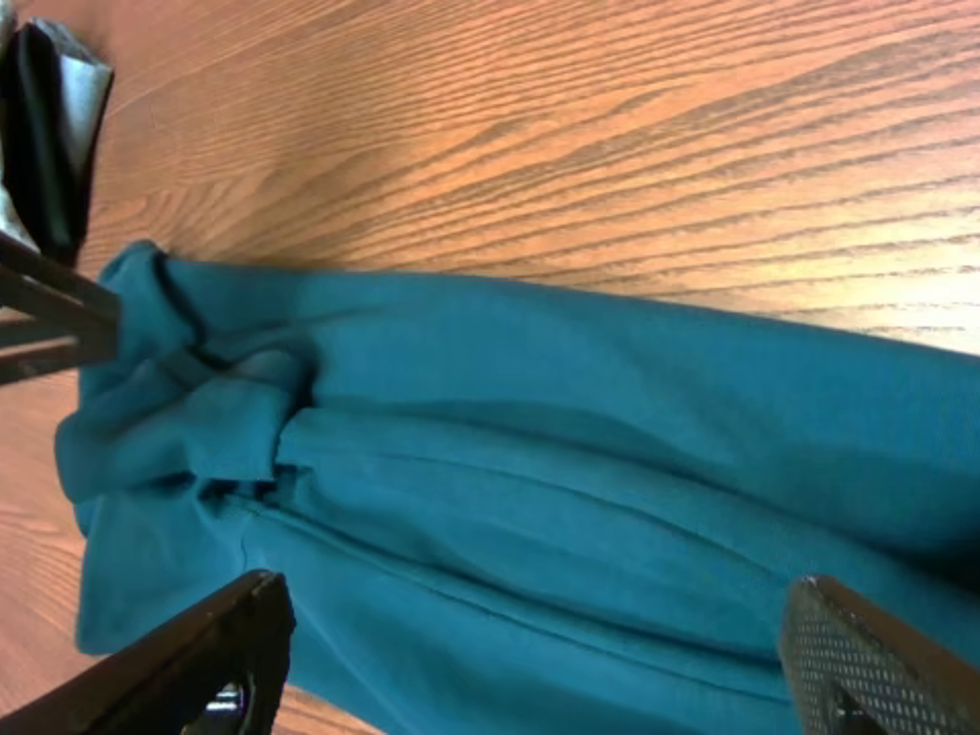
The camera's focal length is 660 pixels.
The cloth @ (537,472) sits 16.4 cm from the gripper's fingertips.
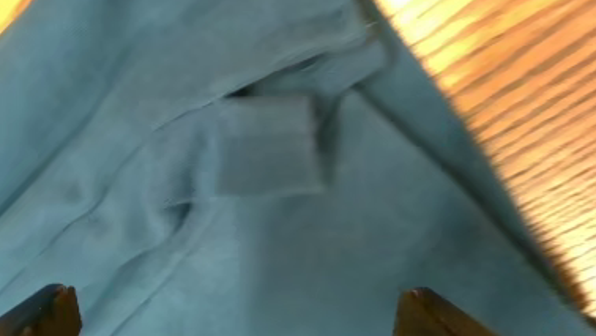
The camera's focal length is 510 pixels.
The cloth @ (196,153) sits 8.3 cm from the gripper's fingertips.
